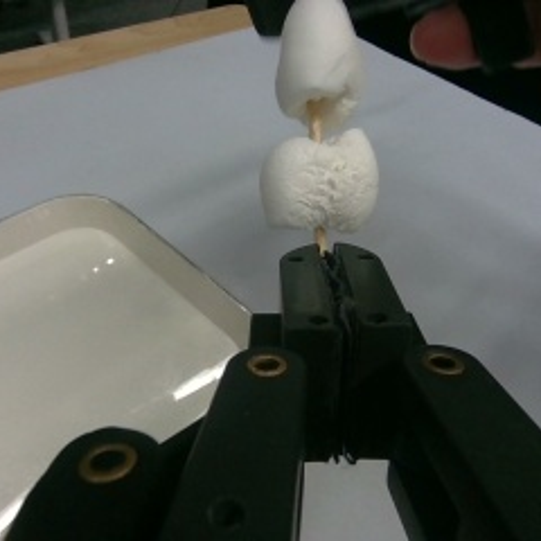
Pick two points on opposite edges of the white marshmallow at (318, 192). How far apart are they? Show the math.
Physical size: about 1.7 cm
Edges: (318, 143), (318, 224)
Size in pixels = 224 - 143 = 81 px
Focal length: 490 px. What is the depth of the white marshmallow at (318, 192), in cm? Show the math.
Depth = focal length * physical size / size in pixels = 490 * 1.7 / 81 = 10.3 cm
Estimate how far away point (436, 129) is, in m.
0.406
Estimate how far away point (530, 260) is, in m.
0.310
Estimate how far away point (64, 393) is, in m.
0.207
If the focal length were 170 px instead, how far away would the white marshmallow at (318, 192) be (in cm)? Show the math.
Depth = focal length * physical size / size in pixels = 170 * 1.7 / 81 = 3.6 cm
